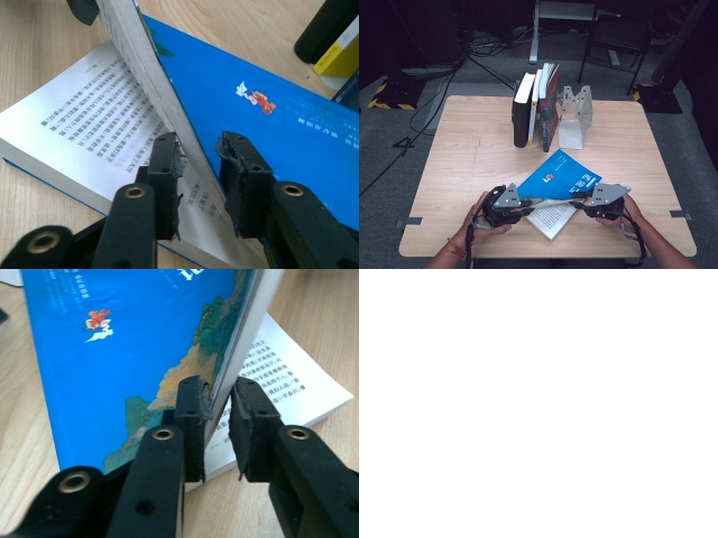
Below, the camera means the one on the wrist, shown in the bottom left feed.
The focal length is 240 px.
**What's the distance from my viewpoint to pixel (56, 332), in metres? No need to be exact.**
0.22 m.

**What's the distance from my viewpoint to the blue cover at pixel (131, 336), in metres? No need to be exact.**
0.21 m.

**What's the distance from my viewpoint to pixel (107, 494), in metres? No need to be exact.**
0.07 m.

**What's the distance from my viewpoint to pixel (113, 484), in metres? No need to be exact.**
0.07 m.

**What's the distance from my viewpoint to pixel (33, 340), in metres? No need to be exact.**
0.23 m.

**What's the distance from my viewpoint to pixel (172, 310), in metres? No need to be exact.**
0.22 m.

